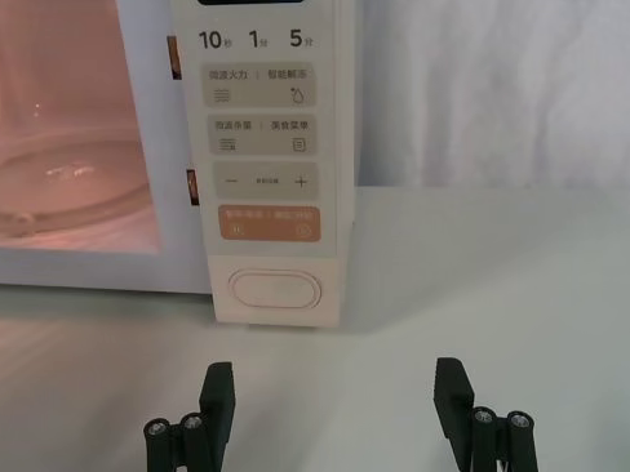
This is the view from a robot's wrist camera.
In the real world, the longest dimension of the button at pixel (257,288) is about 2 inches.
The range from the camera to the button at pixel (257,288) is 12 inches.
